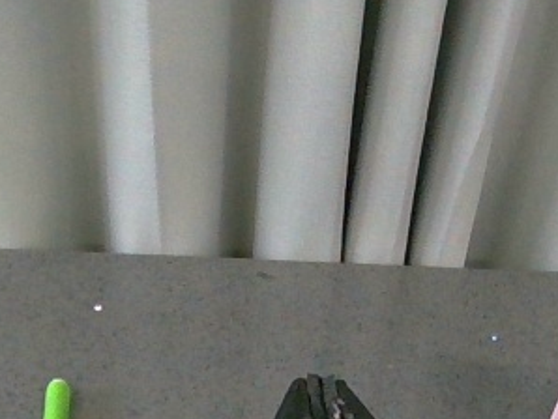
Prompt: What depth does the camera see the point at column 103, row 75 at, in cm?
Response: 59.7 cm.

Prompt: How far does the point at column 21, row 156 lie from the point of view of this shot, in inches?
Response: 24.2 in.

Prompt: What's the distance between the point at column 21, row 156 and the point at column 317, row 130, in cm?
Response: 24.5 cm.

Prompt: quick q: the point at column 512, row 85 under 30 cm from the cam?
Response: No.

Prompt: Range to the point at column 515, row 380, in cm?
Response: 54.3 cm.

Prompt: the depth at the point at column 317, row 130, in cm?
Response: 60.5 cm.

